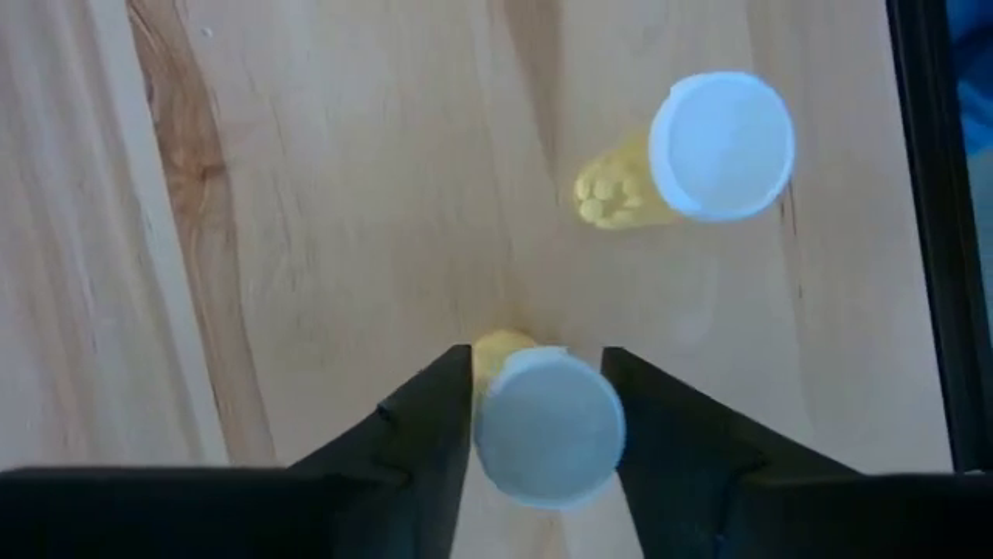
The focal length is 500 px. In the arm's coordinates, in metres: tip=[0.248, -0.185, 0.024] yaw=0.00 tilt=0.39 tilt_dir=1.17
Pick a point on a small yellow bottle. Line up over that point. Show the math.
Small yellow bottle: at (543, 427)
Where the gripper would land: (546, 371)
Offset right in the image: about -0.007 m
Offset up in the image: about -0.004 m
Image right, in the arm's axes = (cos(yaw), sin(yaw)) = (cos(0.00), sin(0.00)) = (1.000, 0.000)
Image up, in the arm's axes = (-sin(yaw), cos(yaw)) = (0.000, 1.000)
Move = offset right * image right + offset up * image up = -0.007 * (1.000, 0.000) + (-0.004) * (0.000, 1.000) = (-0.007, -0.004) m
Goal = tip + move = (0.248, -0.185) + (-0.007, -0.004) = (0.241, -0.189) m
Distance to move = sqrt((-0.007)^2 + (-0.004)^2) = 0.008 m
Lined up to begin with (within 0.02 m)? 0.008 < 0.02, so yes
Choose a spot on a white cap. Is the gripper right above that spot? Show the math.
White cap: at (481, 443)
Where the gripper would land: (546, 371)
Offset right in the image: about -0.017 m
Offset up in the image: about -0.007 m
Image right, in the arm's axes = (cos(yaw), sin(yaw)) = (cos(0.00), sin(0.00)) = (1.000, 0.000)
Image up, in the arm's axes = (-sin(yaw), cos(yaw)) = (0.000, 1.000)
Move = offset right * image right + offset up * image up = -0.017 * (1.000, 0.000) + (-0.007) * (0.000, 1.000) = (-0.017, -0.007) m
Goal = tip + move = (0.248, -0.185) + (-0.017, -0.007) = (0.231, -0.192) m
Distance to move = sqrt((-0.017)^2 + (-0.007)^2) = 0.018 m
Lined up (within 0.02 m)? 0.018 < 0.02, so yes
